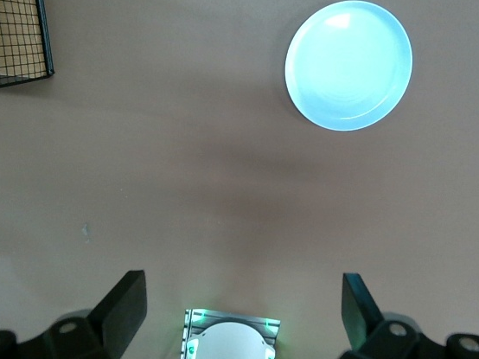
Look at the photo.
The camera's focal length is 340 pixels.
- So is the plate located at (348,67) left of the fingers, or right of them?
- Right, that's it.
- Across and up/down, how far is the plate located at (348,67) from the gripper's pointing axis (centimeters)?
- Go 13.4 centimeters right and 15.9 centimeters up.
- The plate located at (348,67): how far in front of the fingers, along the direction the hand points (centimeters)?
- Looks like 35.9 centimeters.
